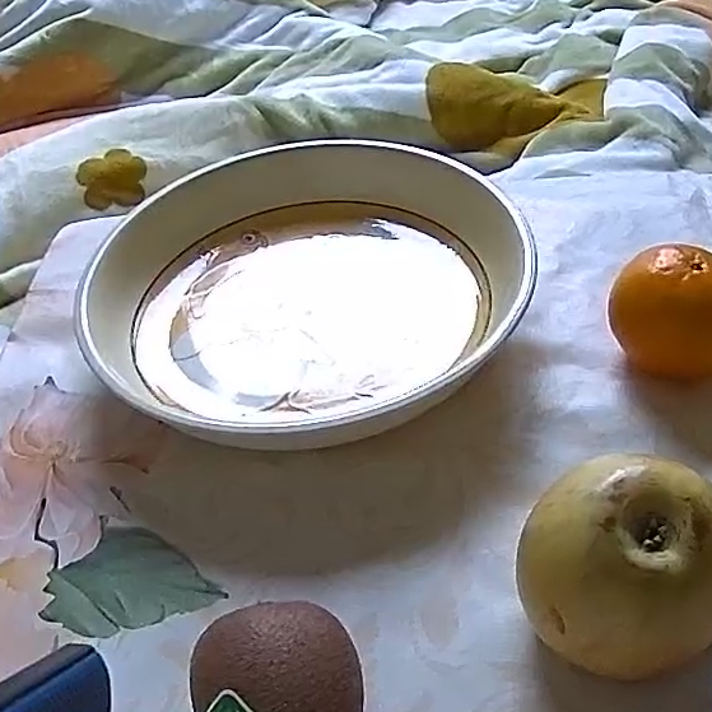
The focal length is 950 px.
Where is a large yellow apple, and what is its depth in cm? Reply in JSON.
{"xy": [634, 548], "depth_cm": 26.7}
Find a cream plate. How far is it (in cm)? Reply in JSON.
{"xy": [301, 296], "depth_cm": 42.3}
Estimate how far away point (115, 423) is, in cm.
38.5
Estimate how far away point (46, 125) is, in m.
0.869
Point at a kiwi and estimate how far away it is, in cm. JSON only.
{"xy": [273, 669], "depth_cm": 26.3}
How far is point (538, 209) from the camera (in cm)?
46.9
